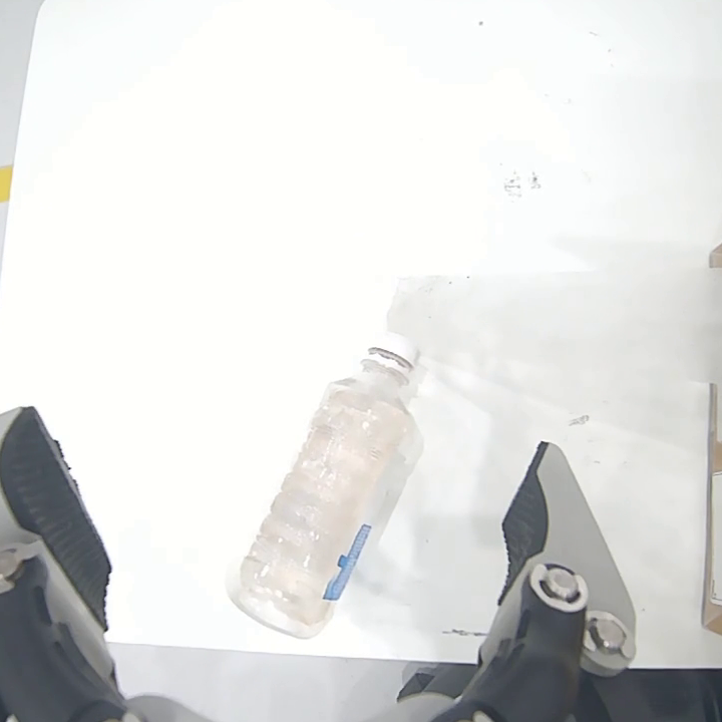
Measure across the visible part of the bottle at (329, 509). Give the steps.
True size ≈ 18.0 cm
Endpoints: (271, 627), (411, 344)
Size in pixels = √((411 − 271)² + (627 − 344)²) = 316 px
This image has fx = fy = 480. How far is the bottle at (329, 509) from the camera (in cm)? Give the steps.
Depth = focal length × true size ÷ size in pixels = 480 × 18.0 ÷ 316 = 27.3 cm
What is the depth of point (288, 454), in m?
0.330
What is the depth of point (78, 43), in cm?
41.5
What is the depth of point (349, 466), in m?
0.262
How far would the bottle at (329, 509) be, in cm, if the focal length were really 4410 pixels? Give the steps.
Depth = focal length × true size ÷ size in pixels = 4410 × 18.0 ÷ 316 = 251.2 cm
